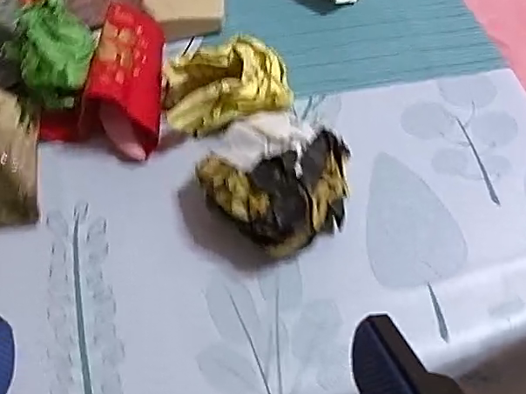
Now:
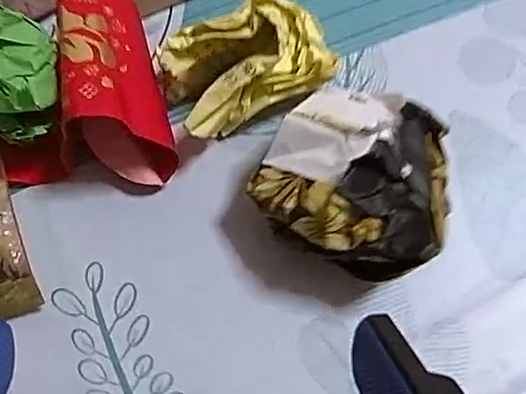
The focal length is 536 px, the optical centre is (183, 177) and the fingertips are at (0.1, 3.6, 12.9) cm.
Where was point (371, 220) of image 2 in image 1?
[261, 195]
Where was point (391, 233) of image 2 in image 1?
[277, 211]
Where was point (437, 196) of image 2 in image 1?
[321, 193]
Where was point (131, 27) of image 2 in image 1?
[151, 45]
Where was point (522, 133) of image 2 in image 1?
[439, 180]
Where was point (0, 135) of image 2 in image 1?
[42, 101]
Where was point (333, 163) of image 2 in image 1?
[253, 158]
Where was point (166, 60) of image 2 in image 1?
[169, 73]
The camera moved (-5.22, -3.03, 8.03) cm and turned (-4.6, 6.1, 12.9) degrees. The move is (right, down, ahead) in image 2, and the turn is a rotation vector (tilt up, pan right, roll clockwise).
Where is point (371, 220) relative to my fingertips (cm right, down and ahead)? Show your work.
In image 1: (261, 195)
Lens distortion: small
Corrected for the turn = (261, 195) rotated by (4.6, -6.1, -12.9) degrees = (201, 141)
Disparity in x = 201 - 371 = -170 px
Pixels from centre = 201 - 183 = 18 px
Depth = (focal length · move right - pixels from centre · move ahead) / disparity = (536 · (-5.22) - 18 · 8.03) / (-170) = (-2797.92 - 144.54) / (-170) = -2942.46 / (-170) = 17.3 cm
Right of the camera ≈ 6.3 cm
Down from the camera ≈ 1.4 cm
From the fingertips = (right, down, depth) - fingertips = (6.3, 1.4, 17.3) - (0.1, 3.6, 12.9) = (6.2, -2.2, 4.4) cm
Between the fingers? no
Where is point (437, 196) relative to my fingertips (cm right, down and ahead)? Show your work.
In image 1: (321, 193)
Lens distortion: too large to triangulate
Depth by eye ≈ 17.1 cm
Right of the camera ≈ 8.8 cm
Down from the camera ≈ 0.6 cm
From the fingertips = (right, down, depth) - fingertips = (8.8, 0.6, 17.1) - (0.1, 3.6, 12.9) = (8.7, -3.0, 4.2) cm
Between the fingers? no
